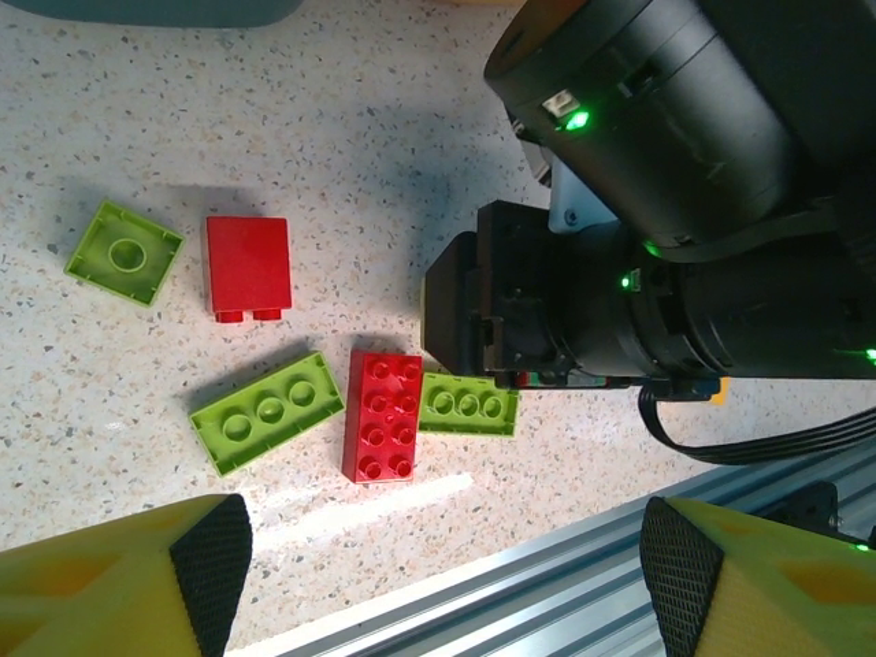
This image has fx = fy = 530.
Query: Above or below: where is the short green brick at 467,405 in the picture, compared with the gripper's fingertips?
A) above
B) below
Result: A)
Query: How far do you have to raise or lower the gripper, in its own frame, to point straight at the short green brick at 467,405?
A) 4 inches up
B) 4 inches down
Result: B)
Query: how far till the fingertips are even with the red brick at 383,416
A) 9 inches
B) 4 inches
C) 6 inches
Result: C)
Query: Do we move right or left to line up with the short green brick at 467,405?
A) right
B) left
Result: A)
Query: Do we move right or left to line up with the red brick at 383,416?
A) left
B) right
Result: A)
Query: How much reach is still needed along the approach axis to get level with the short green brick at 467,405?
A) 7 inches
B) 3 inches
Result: A)
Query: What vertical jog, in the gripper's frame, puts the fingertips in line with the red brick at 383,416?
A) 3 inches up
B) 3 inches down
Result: B)
